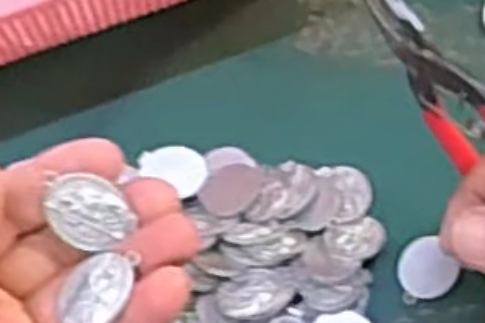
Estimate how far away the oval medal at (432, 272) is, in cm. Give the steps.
Edge pixels: (428, 235), (428, 302)
Physical size: about 2.5 cm
Size in the image = 302 - 235 = 67 px
Focal length: about 1000 px
Distance = focal length * physical size / size in the image = 1000 * 2.5 / 67 = 37.3 cm
